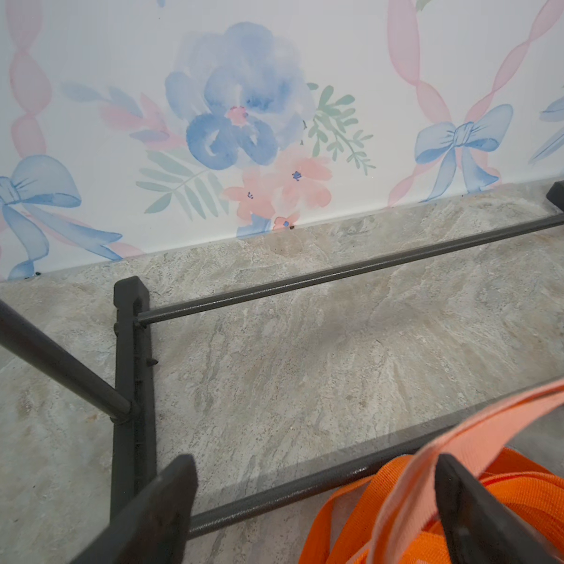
Q: Forward distance along the gripper's axis, fingertips to the post located at (17, 337)? Round it.
A: 0.08m
Q: How far left or right of the fingertips is the post located at (17, 337)? Round it.
A: left: 0.16m
